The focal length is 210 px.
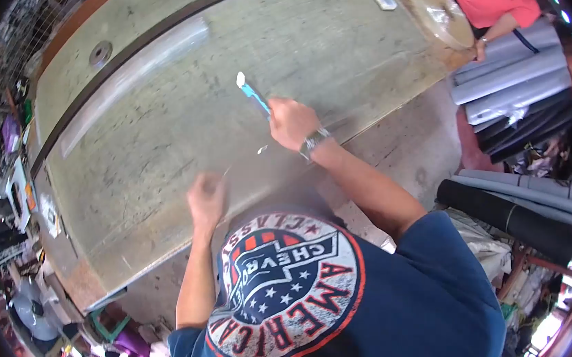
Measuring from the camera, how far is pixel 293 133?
34.6 centimetres

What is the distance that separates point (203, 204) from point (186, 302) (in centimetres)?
21.1

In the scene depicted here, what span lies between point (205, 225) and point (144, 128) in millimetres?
313

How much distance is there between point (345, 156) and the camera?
330mm

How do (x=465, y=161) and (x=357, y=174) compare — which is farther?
(x=465, y=161)

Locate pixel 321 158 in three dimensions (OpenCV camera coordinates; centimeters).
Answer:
(5.8, -3.2, 33.9)

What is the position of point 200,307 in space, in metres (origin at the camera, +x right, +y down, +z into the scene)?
(-0.176, 0.269, 0.351)

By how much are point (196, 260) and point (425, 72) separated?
0.850m

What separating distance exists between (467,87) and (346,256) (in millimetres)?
2257

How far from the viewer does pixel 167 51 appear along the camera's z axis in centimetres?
43.6

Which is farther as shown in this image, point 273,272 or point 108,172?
point 108,172

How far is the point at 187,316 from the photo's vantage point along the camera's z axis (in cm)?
32.8

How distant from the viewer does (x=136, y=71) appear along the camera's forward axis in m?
0.422

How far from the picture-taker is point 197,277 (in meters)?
0.369

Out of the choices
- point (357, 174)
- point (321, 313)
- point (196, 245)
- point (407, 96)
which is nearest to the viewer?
point (321, 313)

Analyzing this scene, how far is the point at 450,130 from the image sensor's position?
143.5 centimetres

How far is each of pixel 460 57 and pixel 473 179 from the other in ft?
4.129

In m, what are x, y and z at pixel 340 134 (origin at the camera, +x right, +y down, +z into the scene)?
(0.141, -0.113, 0.525)

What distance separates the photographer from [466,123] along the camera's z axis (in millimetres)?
1432

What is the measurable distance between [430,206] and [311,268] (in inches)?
70.93

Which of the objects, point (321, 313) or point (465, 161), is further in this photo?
point (465, 161)

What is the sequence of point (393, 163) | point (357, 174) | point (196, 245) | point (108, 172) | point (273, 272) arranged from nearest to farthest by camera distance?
point (273, 272) < point (357, 174) < point (196, 245) < point (108, 172) < point (393, 163)

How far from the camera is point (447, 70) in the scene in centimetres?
55.0
